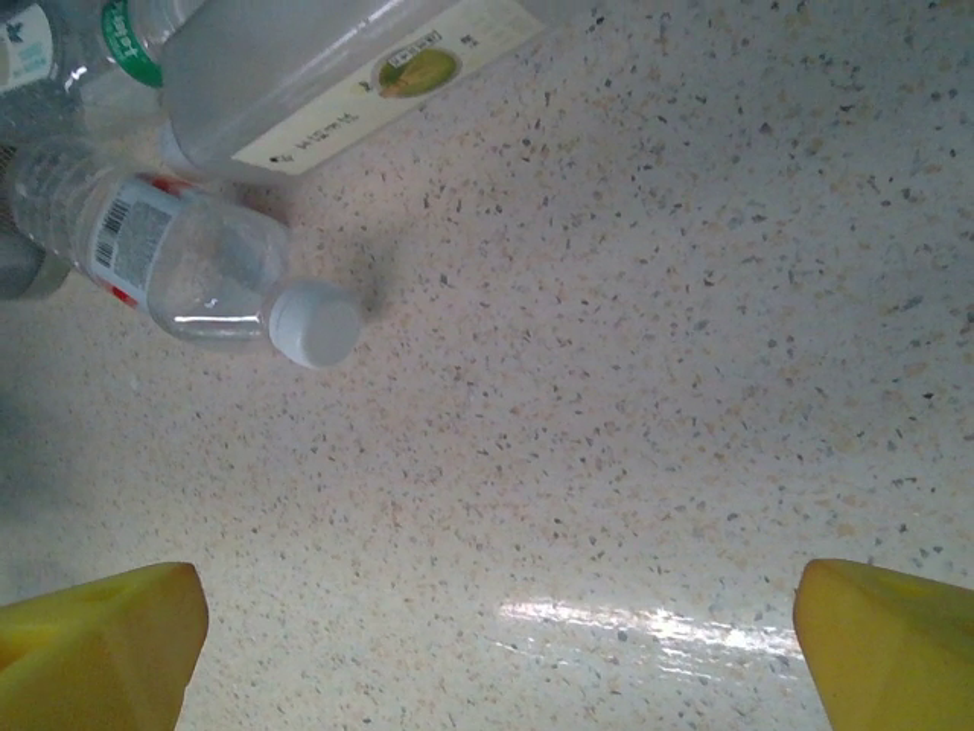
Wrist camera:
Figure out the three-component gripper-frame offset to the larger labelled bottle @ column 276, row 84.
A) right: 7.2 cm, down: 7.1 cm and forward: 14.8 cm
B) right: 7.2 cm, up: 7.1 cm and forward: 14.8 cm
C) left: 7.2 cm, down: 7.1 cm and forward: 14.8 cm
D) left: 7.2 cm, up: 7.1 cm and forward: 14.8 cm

D)

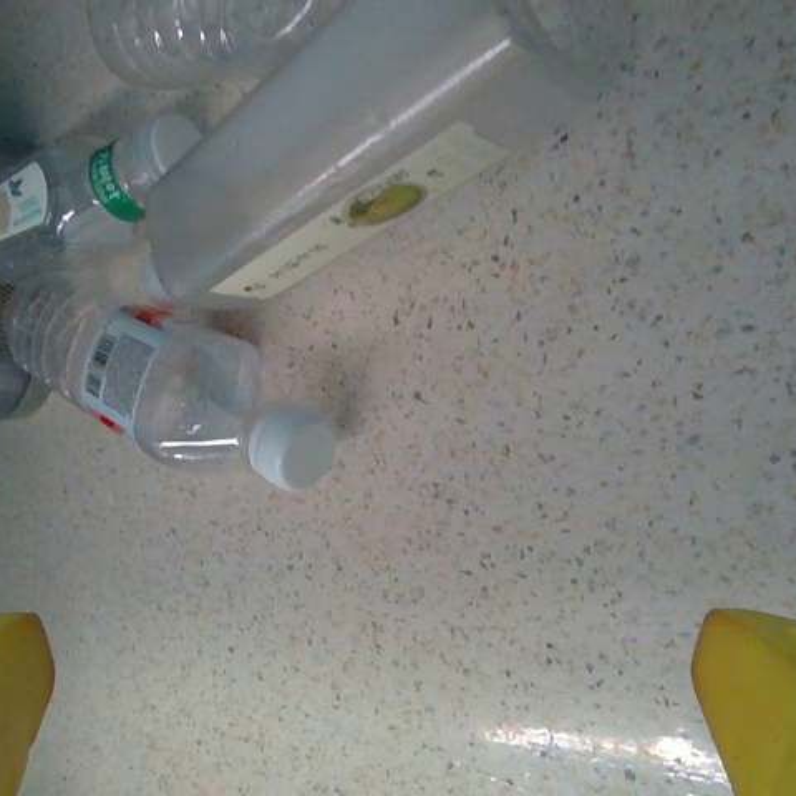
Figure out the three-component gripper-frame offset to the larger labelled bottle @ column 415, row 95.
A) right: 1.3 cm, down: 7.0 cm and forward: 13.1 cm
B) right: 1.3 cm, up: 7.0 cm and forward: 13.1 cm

B)

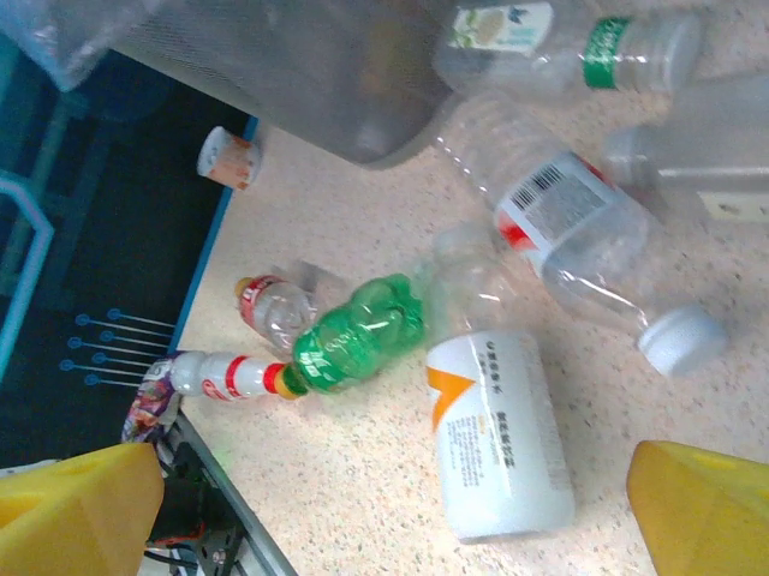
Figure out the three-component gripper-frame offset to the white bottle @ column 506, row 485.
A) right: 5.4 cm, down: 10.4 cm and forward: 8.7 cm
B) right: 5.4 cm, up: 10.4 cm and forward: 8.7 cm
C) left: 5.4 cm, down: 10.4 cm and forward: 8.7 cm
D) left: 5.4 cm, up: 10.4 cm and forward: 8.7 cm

A)

